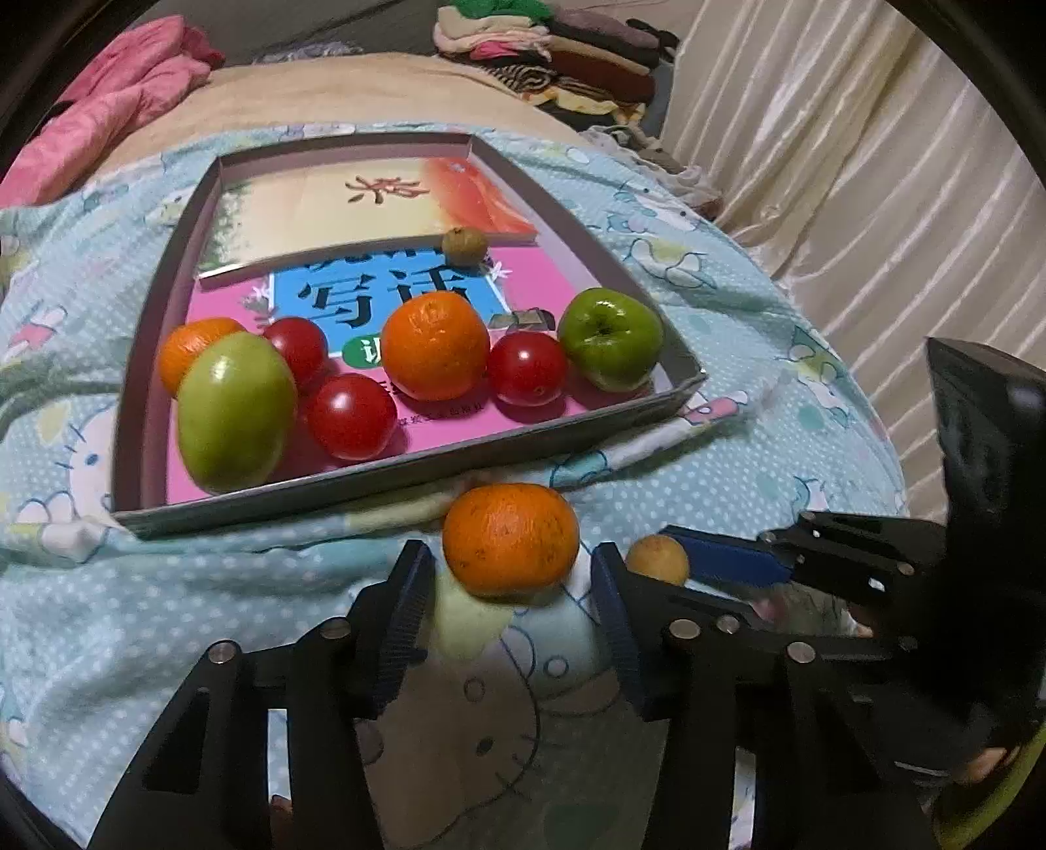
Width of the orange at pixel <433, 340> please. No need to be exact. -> 38 millimetres.
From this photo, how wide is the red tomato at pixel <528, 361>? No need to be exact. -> 29 millimetres.
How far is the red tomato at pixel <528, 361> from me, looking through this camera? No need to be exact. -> 142 millimetres.
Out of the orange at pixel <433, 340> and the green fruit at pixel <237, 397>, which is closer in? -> The green fruit.
